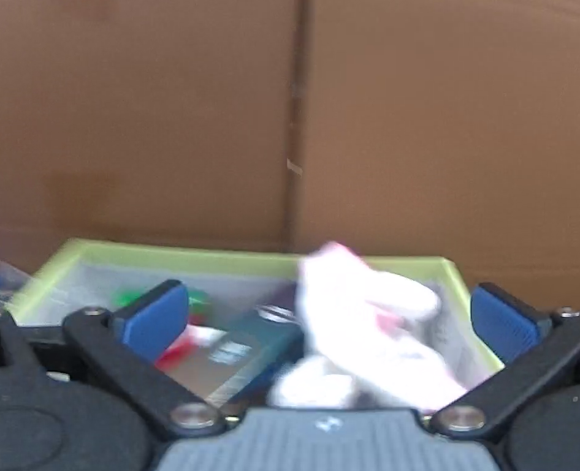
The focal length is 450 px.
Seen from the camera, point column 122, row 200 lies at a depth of 33.0 centimetres.
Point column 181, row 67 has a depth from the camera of 30.0 centimetres.
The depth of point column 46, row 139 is 30.7 centimetres.
